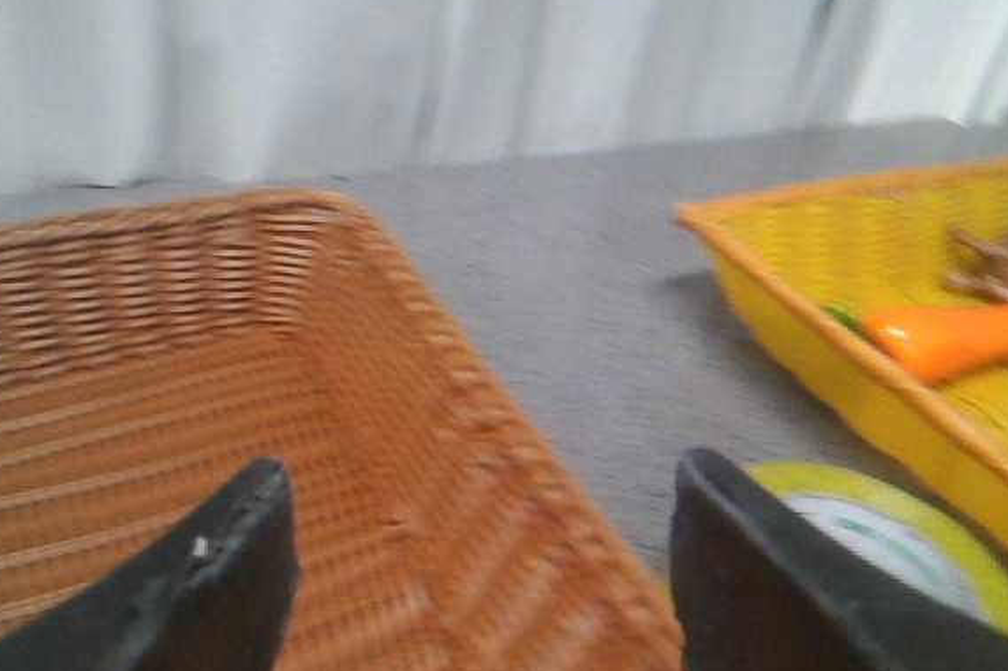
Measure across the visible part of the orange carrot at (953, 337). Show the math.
Actual size ≈ 3.6 cm
Opposite edges: (953, 306), (954, 375)
Size in pixels = √((954 − 953)² + (375 − 306)²) = 69 px
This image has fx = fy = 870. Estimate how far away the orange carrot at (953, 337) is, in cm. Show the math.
Distance = focal length × actual size / size in pixels = 870 × 3.6 / 69 = 45.4 cm
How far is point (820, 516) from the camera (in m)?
0.304
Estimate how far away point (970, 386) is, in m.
0.447
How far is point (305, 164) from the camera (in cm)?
56.4
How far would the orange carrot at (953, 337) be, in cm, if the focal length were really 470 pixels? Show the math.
Distance = focal length × actual size / size in pixels = 470 × 3.6 / 69 = 24.5 cm
